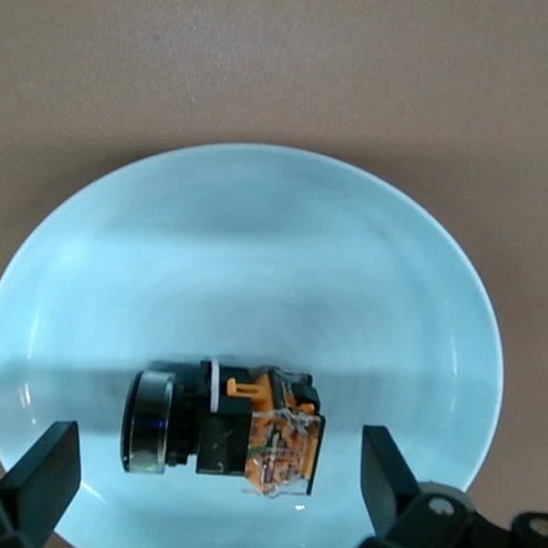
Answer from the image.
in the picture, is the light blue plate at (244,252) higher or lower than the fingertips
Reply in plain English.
The light blue plate at (244,252) is higher in the picture.
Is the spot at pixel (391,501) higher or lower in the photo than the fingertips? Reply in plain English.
The spot at pixel (391,501) is lower in the photo.
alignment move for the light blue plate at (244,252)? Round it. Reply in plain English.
1 cm right and 6 cm up to line up with the light blue plate.
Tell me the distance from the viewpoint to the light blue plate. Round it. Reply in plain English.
17 cm.
